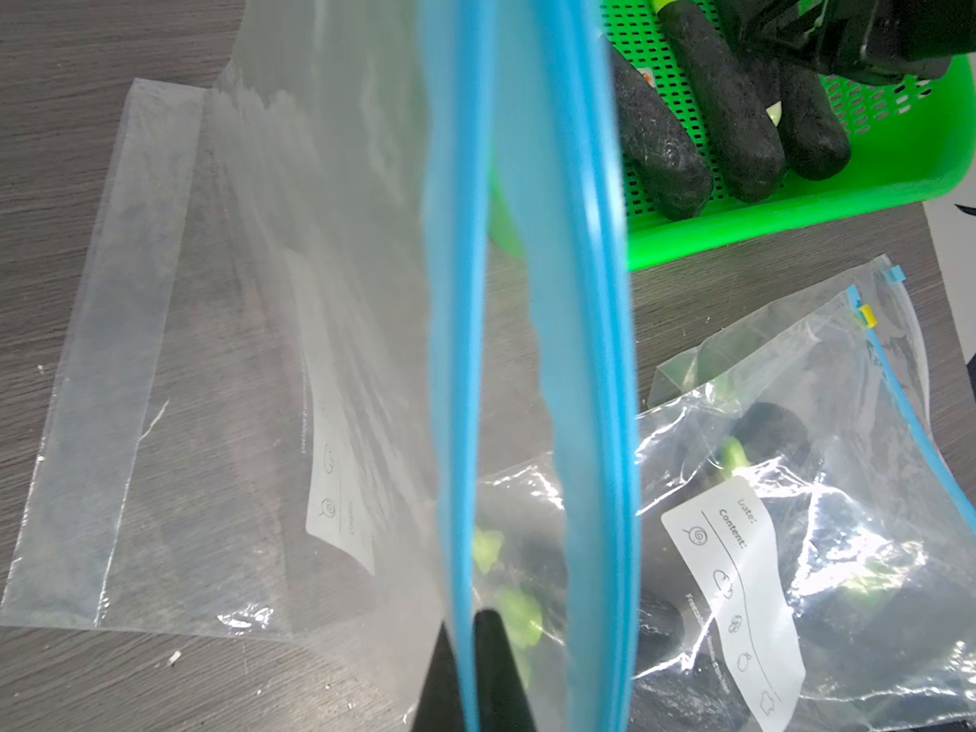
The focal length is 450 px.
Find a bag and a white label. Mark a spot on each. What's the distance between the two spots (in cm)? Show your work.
Bag: pixel (837, 614), depth ≈ 27.3 cm
White label: pixel (721, 525), depth ≈ 23.8 cm
Difference across the image ≈ 10.9 cm
Depth difference = 27.3 - 23.8 = 3.5 cm
Straight-line distance = √(difference across the image² + depth difference²) = √(10.9² + 3.5²) = 11.4 cm
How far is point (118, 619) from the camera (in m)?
0.223
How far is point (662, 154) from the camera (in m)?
0.290
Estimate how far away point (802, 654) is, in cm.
27.6
